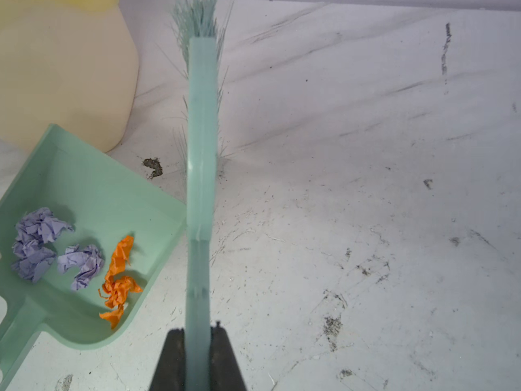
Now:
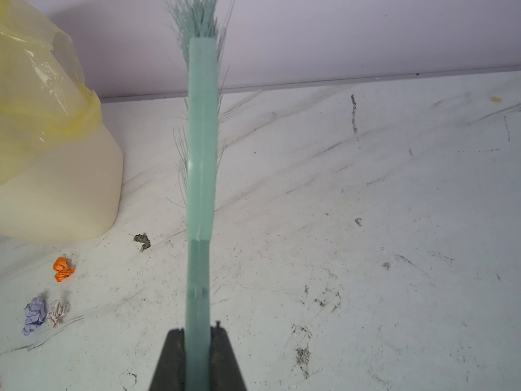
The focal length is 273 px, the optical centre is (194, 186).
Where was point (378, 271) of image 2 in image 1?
[444, 246]
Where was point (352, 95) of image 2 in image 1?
[448, 24]
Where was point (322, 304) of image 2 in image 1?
[365, 272]
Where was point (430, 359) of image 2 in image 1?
[491, 356]
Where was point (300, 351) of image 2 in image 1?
[329, 321]
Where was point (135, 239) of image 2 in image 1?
[144, 163]
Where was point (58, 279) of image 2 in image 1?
hidden
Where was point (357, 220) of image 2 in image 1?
[426, 182]
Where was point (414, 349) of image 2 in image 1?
[473, 341]
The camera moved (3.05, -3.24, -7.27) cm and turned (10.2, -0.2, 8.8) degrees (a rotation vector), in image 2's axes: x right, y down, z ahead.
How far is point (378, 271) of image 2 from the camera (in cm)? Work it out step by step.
Same point in image 1: (444, 246)
Lens distortion: small
Corrected for the turn = (444, 246) rotated by (-10.2, 0.2, -8.8) degrees = (467, 258)
Parallax in x = 467 - 378 = 89 px
Pixels from centre = 467 - 194 = 273 px
Depth = (focal length × move right - pixels from centre × move ahead) / parallax = (273 × 3.05 - 273 × (-7.27)) / 89 = (832.65 - (-1984.71)) / 89 = 2817.36 / 89 = 31.7 cm
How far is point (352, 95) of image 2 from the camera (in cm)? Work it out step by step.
Same point in image 1: (448, 24)
Lens distortion: small, but non-square pixels can throw off triangulation
Depth by eye ≈ 43.1 cm
